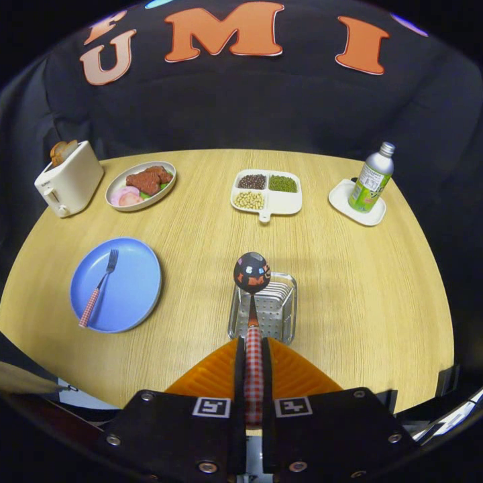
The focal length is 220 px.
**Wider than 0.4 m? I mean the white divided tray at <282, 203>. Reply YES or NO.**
NO

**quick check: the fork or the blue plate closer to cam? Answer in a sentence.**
Checking the fork against the blue plate, the one with less depth is the blue plate.

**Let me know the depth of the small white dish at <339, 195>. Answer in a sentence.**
The range from the camera to the small white dish at <339, 195> is 0.483 m.

